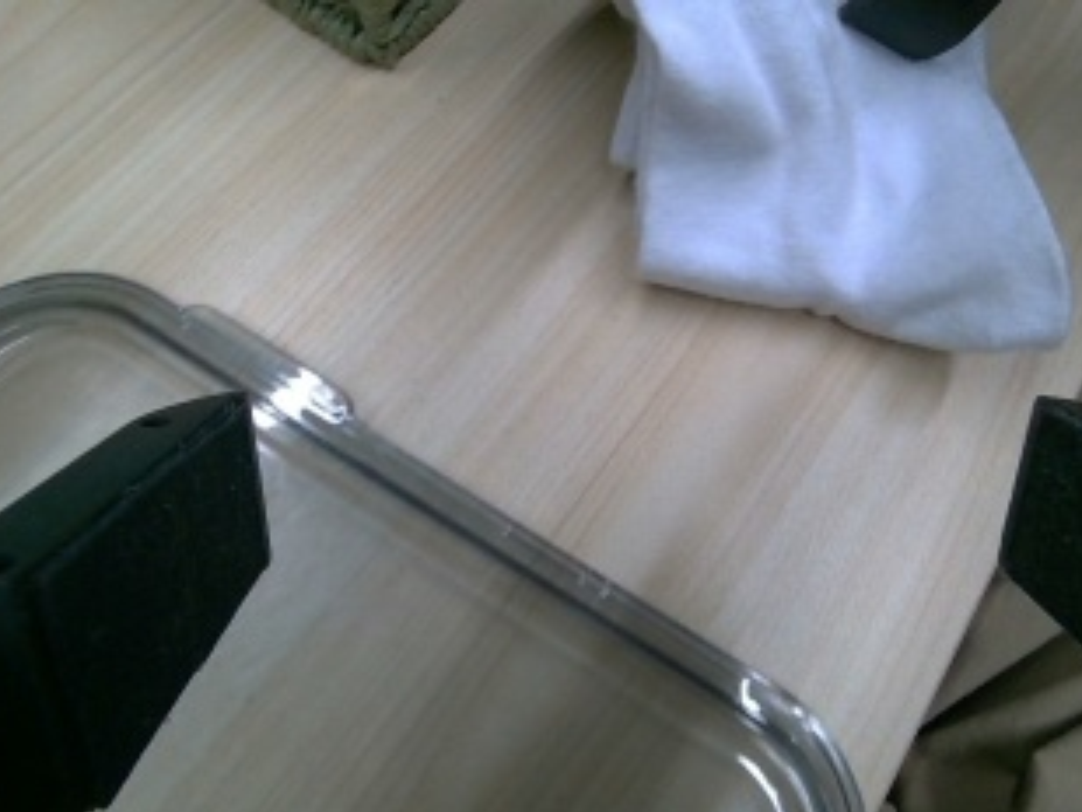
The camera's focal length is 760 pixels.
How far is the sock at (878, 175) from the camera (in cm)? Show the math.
Real span ≈ 7.9 cm
Opposite edges: (639, 175), (1031, 175)
Apparent span = 1031 - 639 = 392 px
Depth = focal length · real span / apparent span = 760 · 7.9 / 392 = 15.3 cm
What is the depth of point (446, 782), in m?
0.14
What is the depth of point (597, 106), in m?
0.19
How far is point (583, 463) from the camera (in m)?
0.16
